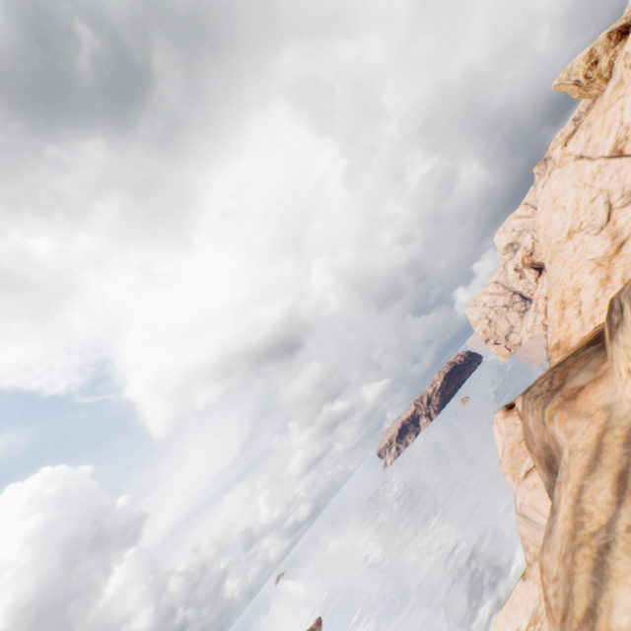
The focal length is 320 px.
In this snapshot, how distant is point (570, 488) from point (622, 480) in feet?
3.86

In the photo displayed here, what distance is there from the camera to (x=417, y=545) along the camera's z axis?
257ft

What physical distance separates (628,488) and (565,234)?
14583 millimetres

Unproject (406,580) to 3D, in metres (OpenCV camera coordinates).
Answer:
(20.20, 58.63, 69.88)

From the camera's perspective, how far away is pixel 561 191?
642 inches

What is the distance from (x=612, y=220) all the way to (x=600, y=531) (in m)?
13.7

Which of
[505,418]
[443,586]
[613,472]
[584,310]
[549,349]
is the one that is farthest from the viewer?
[443,586]

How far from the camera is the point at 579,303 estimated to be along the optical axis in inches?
560

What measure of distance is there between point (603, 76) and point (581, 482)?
95042mm

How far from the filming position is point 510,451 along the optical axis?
2050cm

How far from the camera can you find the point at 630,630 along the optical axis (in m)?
4.20

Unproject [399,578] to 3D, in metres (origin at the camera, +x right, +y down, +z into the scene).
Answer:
(19.64, 61.21, 73.50)

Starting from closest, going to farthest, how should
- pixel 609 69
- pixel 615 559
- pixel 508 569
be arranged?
pixel 615 559
pixel 508 569
pixel 609 69

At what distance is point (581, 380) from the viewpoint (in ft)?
26.0

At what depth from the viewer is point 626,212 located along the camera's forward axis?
12.9m

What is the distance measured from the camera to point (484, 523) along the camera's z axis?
59406 mm

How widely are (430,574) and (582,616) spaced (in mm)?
77013

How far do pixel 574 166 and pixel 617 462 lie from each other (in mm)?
16249

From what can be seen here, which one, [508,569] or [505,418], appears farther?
[508,569]

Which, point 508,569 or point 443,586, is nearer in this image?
point 508,569

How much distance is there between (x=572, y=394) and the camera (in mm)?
7887

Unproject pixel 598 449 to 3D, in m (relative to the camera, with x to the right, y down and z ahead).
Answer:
(5.53, 2.61, 6.15)

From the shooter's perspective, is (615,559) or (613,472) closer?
(615,559)
